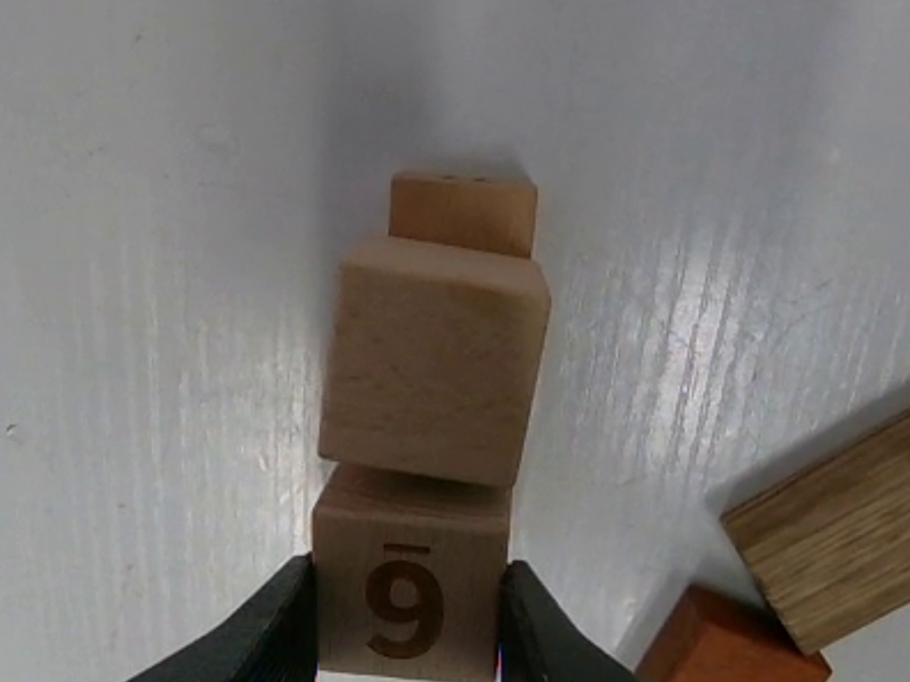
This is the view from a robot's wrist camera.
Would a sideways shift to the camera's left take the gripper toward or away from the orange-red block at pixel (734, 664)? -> away from
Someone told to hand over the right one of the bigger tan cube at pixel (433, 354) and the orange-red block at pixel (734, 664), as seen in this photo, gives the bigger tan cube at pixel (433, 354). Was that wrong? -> yes
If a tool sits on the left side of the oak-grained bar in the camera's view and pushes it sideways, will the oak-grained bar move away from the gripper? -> yes
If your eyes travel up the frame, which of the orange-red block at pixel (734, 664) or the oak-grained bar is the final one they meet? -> the oak-grained bar
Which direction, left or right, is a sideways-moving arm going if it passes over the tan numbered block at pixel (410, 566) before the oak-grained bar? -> right
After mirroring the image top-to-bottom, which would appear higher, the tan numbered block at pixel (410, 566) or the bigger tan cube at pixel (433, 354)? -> the tan numbered block
